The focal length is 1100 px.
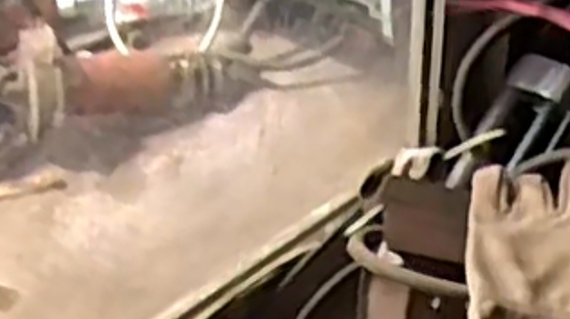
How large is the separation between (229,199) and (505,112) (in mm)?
322

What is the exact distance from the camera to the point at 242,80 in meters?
1.40

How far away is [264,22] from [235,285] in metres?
0.52

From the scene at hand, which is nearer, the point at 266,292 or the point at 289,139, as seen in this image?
the point at 266,292

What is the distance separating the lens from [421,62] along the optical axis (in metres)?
1.08

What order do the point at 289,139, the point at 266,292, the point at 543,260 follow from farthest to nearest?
the point at 289,139, the point at 266,292, the point at 543,260

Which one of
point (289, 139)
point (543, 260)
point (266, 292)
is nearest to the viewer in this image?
point (543, 260)

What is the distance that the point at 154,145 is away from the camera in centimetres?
131.7

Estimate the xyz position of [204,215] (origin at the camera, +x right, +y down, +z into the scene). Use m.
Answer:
(-0.089, 0.062, 1.209)

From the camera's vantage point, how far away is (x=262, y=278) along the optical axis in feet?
3.38

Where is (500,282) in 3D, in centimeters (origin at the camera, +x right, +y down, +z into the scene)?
(16.4, 9.3, 83.0)

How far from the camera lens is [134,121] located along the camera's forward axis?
1.32 meters

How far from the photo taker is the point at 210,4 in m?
1.50

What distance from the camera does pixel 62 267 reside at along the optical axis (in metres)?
1.22

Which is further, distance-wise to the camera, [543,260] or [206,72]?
[206,72]

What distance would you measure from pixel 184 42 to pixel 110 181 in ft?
0.92

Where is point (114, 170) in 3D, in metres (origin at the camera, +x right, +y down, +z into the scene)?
(-0.200, 0.013, 1.284)

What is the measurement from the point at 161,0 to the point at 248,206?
0.38m

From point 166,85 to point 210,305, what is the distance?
1.363ft

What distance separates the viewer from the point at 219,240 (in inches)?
47.30

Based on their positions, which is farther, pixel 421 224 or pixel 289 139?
pixel 289 139

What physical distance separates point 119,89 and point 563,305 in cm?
66.2

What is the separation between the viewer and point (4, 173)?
1266mm
